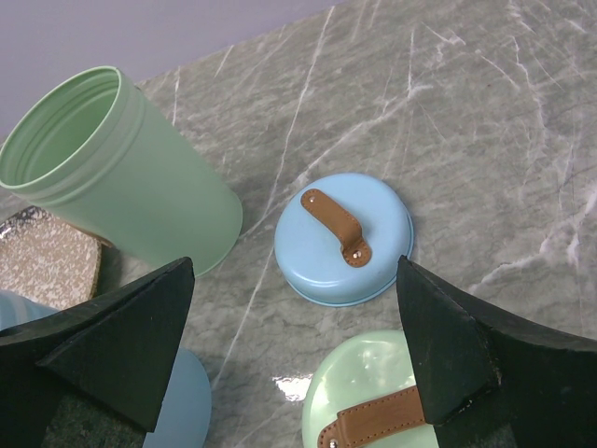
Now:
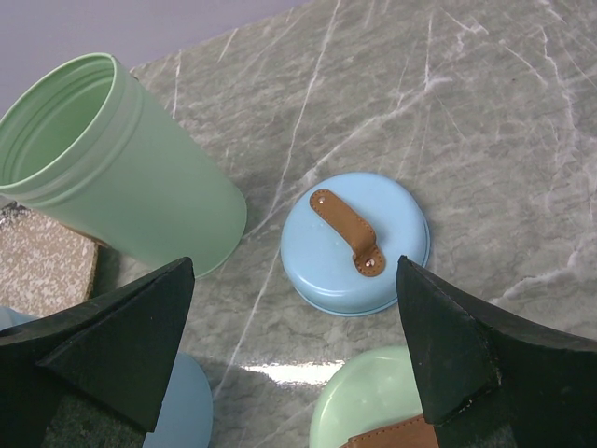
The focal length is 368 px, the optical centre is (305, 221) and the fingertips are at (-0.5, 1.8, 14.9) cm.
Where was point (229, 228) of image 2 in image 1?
[226, 229]
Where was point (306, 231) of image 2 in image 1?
[298, 228]
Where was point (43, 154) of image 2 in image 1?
[52, 157]
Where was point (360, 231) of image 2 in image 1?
[348, 225]
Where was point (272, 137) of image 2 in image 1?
[266, 144]
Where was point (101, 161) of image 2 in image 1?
[105, 164]
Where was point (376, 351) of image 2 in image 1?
[364, 336]
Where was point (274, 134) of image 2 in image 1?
[268, 142]
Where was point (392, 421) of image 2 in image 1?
[377, 396]
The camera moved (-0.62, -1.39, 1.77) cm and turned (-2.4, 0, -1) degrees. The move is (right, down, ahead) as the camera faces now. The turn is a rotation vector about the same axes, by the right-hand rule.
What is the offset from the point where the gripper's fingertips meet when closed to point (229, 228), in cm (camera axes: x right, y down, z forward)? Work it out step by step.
Match in image 1: (226, 229)
Lens distortion: small
Corrected for the turn = (226, 229) rotated by (2.4, 0, 1) degrees = (226, 212)
Shift in y = 212 - 228 = -16 px
Pixels from centre = 212 - 221 = -9 px
Depth = (focal length * move down - pixels from centre * move ahead) / shift = (368 * (-1.39) - (-9) * 1.77) / (-16) = (-511.52 - (-15.93)) / (-16) = -495.59 / (-16) = 31.0 cm
Right of the camera = (x - centre x) * depth / focal length = (229 - 305) * 31.0 / 368 = -6.4 cm
Down from the camera = (y - centre y) * depth / focal length = (228 - 221) * 31.0 / 368 = 0.6 cm
Offset = (right, down, depth) - fingertips = (-6.4, 0.6, 31.0) - (-0.5, 1.8, 14.9) = (-5.9, -1.2, 16.1) cm
Between the fingers? no
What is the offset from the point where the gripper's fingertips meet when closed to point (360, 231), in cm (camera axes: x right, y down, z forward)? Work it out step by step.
Match in image 1: (348, 225)
Lens distortion: small
Corrected for the turn = (348, 225) rotated by (2.4, 0, 1) degrees = (348, 210)
Shift in y = 210 - 231 = -21 px
Pixels from centre = 210 - 221 = -11 px
Depth = (focal length * move down - pixels from centre * move ahead) / shift = (368 * (-1.39) - (-11) * 1.77) / (-21) = (-511.52 - (-19.47)) / (-21) = -492.05 / (-21) = 23.4 cm
Right of the camera = (x - centre x) * depth / focal length = (360 - 305) * 23.4 / 368 = 3.5 cm
Down from the camera = (y - centre y) * depth / focal length = (231 - 221) * 23.4 / 368 = 0.6 cm
Offset = (right, down, depth) - fingertips = (3.5, 0.6, 23.4) - (-0.5, 1.8, 14.9) = (4.0, -1.2, 8.5) cm
Between the fingers? no
